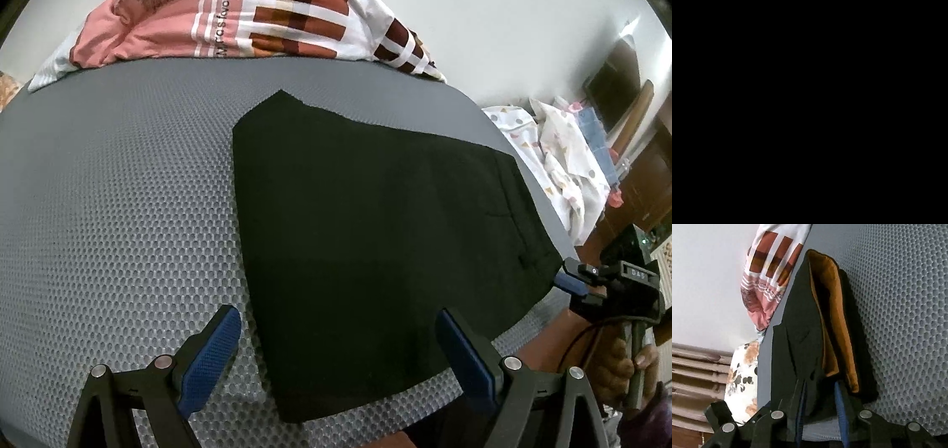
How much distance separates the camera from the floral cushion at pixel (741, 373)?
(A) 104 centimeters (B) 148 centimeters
(A)
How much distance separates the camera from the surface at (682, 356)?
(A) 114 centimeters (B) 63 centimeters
(A)
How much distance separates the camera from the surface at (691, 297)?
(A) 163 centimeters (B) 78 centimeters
(B)
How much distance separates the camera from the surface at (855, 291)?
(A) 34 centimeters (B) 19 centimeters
(B)
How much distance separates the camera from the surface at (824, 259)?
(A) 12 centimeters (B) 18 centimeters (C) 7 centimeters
(B)
